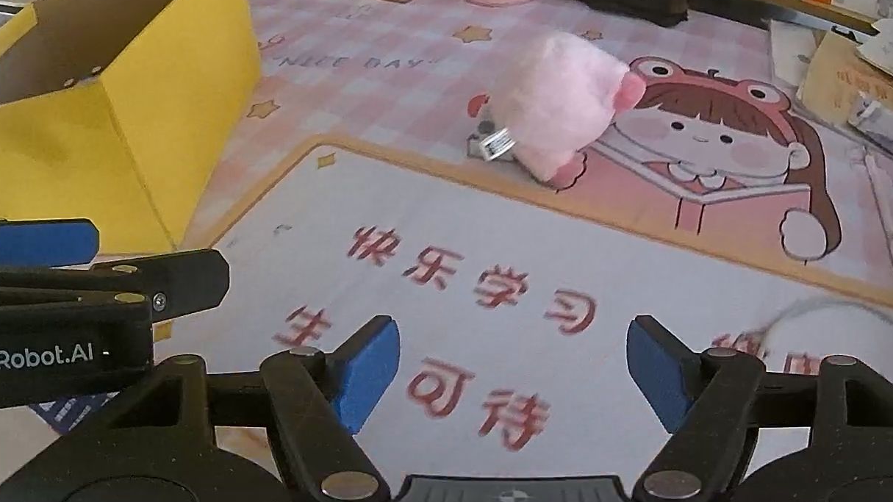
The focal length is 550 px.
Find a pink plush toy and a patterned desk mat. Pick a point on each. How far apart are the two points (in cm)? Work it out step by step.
Pink plush toy: at (556, 108), depth ≈ 29.6 cm
Patterned desk mat: at (457, 222), depth ≈ 31.0 cm
Difference across the image ≈ 8.3 cm
Depth difference = 31.0 - 29.6 = 1.4 cm
Distance = sqrt(difference across the image^2 + depth difference^2) = sqrt(8.3^2 + 1.4^2) = 8.4 cm
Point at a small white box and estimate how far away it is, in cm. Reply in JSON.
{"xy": [490, 146], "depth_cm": 30.1}
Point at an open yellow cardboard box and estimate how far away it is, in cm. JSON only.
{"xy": [119, 126], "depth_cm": 22.4}
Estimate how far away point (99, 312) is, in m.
0.081
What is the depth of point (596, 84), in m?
0.294
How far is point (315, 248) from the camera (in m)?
0.293
